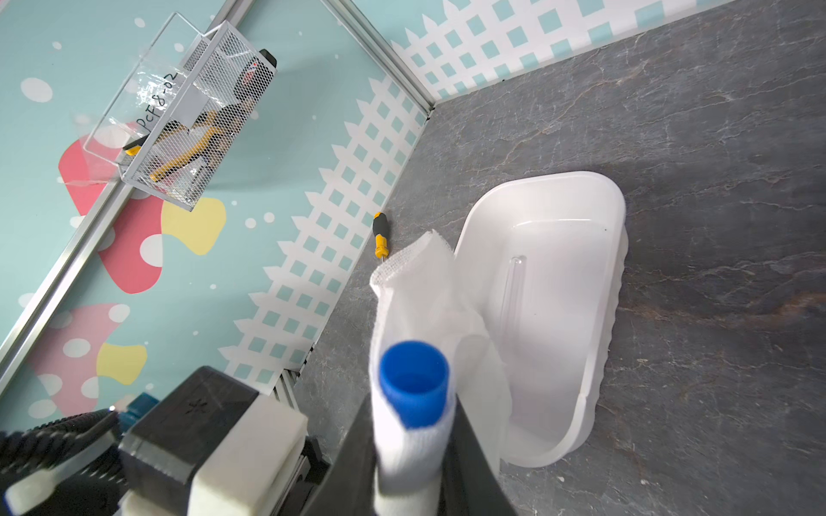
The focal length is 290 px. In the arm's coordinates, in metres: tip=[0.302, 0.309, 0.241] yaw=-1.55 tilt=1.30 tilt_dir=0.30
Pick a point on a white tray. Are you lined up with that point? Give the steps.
White tray: pixel (616, 209)
Where the gripper would land, going straight down: (618, 478)
Gap right in the picture ≈ 0.086 m
Gap up in the picture ≈ 0.159 m
Picture right, in the arm's axes = (cos(yaw), sin(yaw)) = (cos(-1.55), sin(-1.55)) = (0.021, -1.000)
Picture up, in the arm's axes = (-sin(yaw), cos(yaw)) = (1.000, 0.021)
Move = gap right · picture right + gap up · picture up = 0.086 · (0.021, -1.000) + 0.159 · (1.000, 0.021) = (0.161, -0.083) m
New position = tip + move = (0.302, 0.309) + (0.161, -0.083) = (0.463, 0.226) m
Length of the move = √(0.161² + (-0.083)²) = 0.181 m
Lined up (within 0.02 m)? 0.181 ≥ 0.02, so no
